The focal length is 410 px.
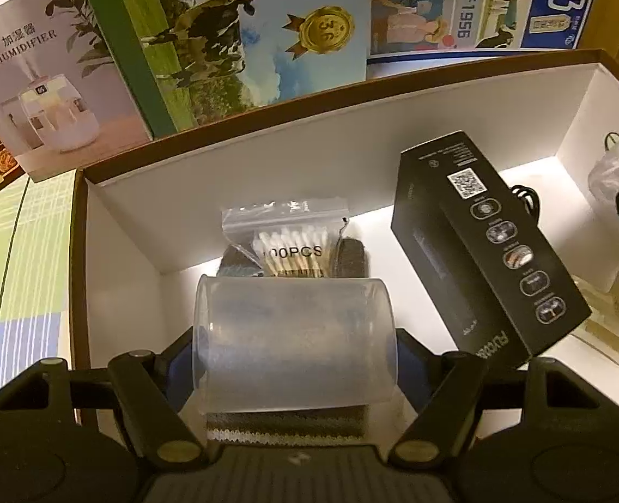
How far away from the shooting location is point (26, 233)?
0.30 metres

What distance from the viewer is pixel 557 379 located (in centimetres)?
8.0

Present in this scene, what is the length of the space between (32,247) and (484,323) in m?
0.34

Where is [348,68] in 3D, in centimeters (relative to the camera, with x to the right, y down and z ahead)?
(3.5, -15.9, 32.9)

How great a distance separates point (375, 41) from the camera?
348 millimetres

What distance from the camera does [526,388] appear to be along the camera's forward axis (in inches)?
3.07

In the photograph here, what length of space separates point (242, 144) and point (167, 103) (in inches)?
6.24

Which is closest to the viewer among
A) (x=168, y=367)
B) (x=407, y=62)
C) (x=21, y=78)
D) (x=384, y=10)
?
(x=168, y=367)

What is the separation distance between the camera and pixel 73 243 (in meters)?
0.15

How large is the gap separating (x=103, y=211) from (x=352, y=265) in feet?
0.47

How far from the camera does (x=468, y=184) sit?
0.20 m

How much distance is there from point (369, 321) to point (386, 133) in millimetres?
120

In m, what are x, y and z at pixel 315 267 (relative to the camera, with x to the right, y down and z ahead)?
(0.003, 0.008, 0.215)

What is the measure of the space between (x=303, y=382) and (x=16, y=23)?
0.29m

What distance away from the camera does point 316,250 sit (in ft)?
0.72

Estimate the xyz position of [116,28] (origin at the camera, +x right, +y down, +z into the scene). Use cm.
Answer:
(-13.6, -15.7, 23.3)

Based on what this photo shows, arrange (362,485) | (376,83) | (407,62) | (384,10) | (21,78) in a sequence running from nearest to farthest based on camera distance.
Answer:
(362,485), (376,83), (21,78), (384,10), (407,62)

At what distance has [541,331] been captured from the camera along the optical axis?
0.16 m

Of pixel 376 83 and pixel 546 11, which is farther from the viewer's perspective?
pixel 546 11

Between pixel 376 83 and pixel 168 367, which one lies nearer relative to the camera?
pixel 168 367

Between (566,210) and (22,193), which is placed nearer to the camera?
(566,210)

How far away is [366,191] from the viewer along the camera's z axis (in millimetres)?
258
